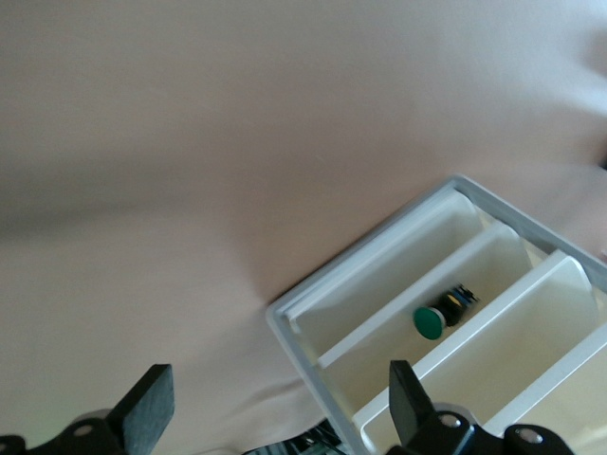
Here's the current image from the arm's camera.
**Question:** how far to the green cap at (429, 319) from the fingertips
(in centimeters)
**Answer:** 30 cm

